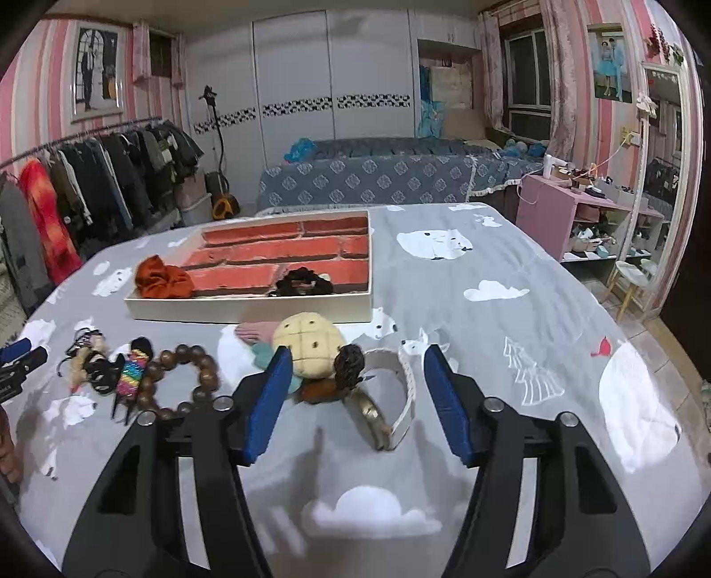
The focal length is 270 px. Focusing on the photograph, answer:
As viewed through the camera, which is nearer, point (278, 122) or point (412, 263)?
point (412, 263)

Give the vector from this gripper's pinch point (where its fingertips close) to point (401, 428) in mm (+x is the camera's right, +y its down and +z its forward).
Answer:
(29, 56, 26)

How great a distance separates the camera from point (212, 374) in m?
0.206

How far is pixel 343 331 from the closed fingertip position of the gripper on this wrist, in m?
0.132

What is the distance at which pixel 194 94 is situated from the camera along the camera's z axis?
2.541m

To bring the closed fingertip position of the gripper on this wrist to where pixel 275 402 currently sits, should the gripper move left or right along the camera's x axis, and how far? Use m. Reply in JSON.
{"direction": "left", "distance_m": 0.029}

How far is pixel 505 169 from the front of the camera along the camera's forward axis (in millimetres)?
1473

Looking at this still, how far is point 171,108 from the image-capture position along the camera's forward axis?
2.368m

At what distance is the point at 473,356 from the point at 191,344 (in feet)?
0.927

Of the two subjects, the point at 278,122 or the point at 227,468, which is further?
the point at 278,122

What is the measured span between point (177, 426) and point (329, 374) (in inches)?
5.61

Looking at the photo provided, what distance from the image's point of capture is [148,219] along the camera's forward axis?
179.2 centimetres

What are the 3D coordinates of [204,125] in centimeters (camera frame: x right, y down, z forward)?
(-201.1, -210.4, 282.6)

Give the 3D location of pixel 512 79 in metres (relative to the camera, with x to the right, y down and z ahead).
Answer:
(1.960, -2.535, 2.279)

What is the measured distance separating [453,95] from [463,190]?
2451 mm

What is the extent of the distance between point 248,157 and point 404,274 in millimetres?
3580

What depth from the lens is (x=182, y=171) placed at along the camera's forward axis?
2082mm

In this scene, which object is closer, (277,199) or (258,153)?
(277,199)

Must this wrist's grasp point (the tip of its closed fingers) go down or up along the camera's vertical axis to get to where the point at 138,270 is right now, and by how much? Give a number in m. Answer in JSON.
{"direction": "up", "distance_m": 0.052}

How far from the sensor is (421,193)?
1.546m

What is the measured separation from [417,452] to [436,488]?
0.030 metres

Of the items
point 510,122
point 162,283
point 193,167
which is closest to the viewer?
point 162,283

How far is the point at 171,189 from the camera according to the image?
6.424ft

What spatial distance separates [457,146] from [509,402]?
123.18 inches

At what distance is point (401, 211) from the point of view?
52.4cm

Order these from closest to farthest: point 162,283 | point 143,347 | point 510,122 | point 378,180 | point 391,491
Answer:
point 391,491 → point 143,347 → point 162,283 → point 378,180 → point 510,122

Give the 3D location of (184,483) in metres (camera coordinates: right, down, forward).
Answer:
(-0.121, 0.143, 0.126)
